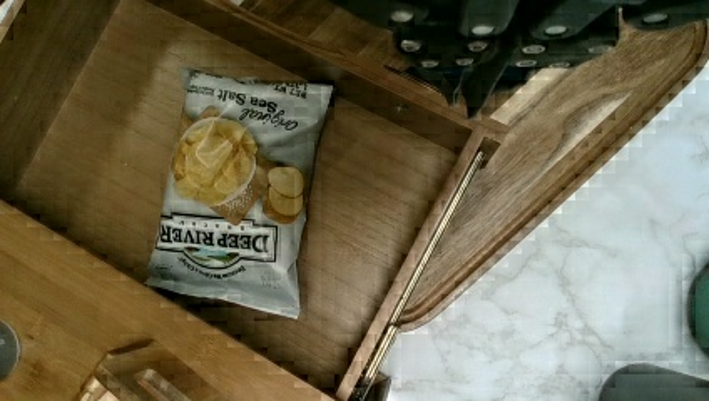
Distance of the drawer floor @ x=368, y=208 from the lens, in millimetres? Number only.
Answer:
409
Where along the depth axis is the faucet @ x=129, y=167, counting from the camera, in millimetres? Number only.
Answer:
No faucet visible
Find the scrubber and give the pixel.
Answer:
Not visible
What's the depth to point x=234, y=313, in millimetres? Number only.
Answer:
406
